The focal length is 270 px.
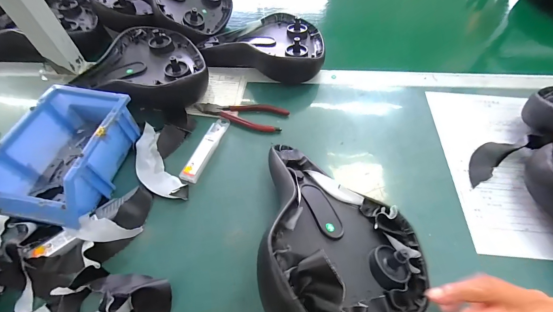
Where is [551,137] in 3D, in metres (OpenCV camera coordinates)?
(0.417, -0.028, 0.400)

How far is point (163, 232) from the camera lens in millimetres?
348

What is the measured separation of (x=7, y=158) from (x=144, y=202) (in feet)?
0.579

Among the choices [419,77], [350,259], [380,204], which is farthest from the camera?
[419,77]

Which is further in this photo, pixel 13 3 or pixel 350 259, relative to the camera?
pixel 13 3

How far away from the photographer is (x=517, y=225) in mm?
367

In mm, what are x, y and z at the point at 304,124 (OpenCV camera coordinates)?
(49, -54, 456)

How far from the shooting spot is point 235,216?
0.366 m

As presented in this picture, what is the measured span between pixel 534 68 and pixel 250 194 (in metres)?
1.194

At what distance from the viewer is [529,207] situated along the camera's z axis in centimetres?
37.2

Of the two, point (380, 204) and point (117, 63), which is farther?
point (117, 63)

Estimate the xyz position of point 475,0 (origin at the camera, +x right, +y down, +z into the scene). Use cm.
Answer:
(78.3, -60.9, 103.3)

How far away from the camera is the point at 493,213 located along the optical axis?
1.226 ft

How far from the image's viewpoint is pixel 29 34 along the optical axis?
44.9cm

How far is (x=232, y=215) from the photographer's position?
0.367 metres

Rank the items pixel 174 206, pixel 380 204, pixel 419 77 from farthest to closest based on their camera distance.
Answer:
pixel 419 77, pixel 174 206, pixel 380 204

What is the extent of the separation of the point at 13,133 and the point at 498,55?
1.536 metres

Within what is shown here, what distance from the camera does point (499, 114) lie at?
478mm

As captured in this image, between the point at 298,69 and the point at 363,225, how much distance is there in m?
0.292

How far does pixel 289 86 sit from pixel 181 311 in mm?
390

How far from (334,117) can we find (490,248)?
0.285 metres

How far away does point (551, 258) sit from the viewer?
0.338 meters

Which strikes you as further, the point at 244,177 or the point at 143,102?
the point at 143,102
